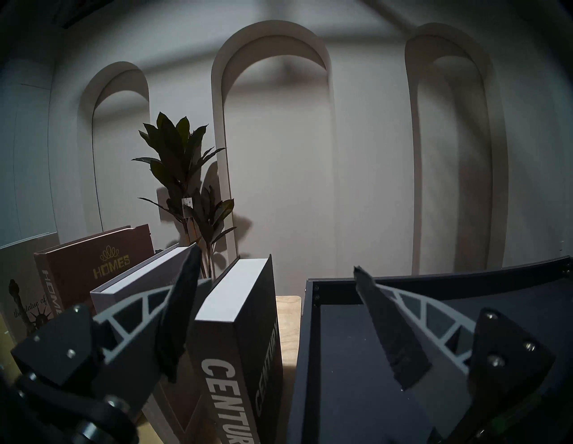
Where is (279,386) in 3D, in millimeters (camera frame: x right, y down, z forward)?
(-6, 234, 288)

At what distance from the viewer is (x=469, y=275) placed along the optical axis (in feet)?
1.17

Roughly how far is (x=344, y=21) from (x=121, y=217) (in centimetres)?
229.5

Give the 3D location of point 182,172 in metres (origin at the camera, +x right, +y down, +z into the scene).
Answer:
(-0.608, -0.301, 1.269)

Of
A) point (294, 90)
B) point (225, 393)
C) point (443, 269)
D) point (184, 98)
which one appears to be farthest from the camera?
point (443, 269)

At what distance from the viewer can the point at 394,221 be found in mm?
1395

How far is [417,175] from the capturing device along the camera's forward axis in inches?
59.64

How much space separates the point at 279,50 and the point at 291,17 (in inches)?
10.04

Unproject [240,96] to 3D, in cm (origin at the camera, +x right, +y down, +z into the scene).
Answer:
(-32.0, -93.1, 153.8)

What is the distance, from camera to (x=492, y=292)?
35.4 centimetres

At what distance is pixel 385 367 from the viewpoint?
261mm

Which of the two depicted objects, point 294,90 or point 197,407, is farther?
point 294,90

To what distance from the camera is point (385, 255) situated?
1.44 meters

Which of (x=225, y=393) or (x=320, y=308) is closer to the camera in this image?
(x=225, y=393)

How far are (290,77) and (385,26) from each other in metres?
0.74

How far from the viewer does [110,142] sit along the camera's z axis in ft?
5.45

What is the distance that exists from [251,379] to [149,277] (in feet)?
0.45

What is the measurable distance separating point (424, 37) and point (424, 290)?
199.3cm

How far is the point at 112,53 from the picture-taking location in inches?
53.39

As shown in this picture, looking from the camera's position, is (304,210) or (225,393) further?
(304,210)

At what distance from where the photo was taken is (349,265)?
57.94 inches

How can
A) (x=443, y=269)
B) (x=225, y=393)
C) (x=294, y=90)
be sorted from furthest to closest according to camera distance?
(x=443, y=269) > (x=294, y=90) > (x=225, y=393)

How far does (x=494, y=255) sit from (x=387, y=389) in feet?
6.46
